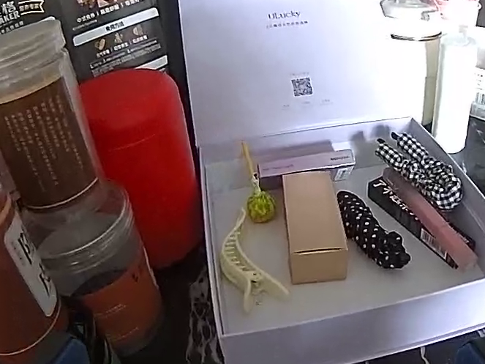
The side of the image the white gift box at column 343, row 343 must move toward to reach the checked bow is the right.
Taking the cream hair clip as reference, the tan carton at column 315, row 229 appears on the right side in the photo.
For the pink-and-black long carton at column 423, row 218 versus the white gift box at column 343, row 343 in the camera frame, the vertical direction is up.
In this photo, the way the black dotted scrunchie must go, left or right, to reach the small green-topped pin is left.
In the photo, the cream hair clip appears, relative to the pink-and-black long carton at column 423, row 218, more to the left.
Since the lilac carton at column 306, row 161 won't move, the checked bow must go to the left in the image to meet it.
